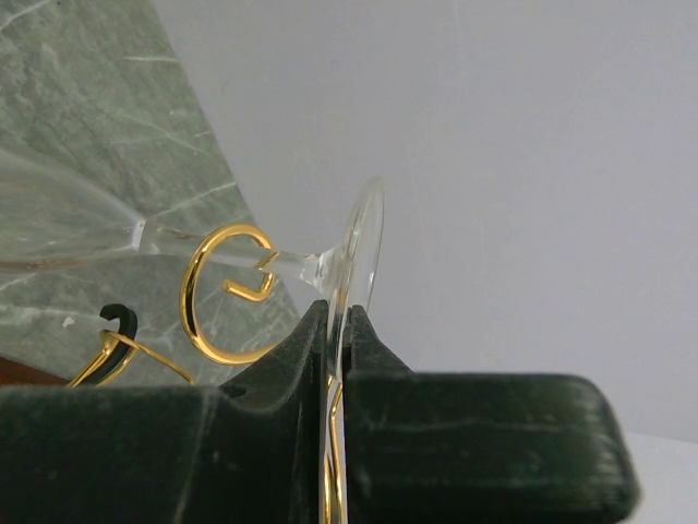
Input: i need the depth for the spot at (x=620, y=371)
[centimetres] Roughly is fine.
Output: The spot at (x=620, y=371) sits about 51 centimetres away.
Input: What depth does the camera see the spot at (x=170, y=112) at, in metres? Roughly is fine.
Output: Somewhere near 0.45 metres.
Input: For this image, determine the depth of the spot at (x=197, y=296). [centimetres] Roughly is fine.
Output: The spot at (x=197, y=296) sits about 49 centimetres away.
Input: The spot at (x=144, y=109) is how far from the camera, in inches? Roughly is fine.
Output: Roughly 16 inches from the viewpoint.
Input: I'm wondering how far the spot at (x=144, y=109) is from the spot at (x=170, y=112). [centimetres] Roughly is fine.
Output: Roughly 3 centimetres in a straight line.
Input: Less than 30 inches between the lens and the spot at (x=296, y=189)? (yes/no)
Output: Yes
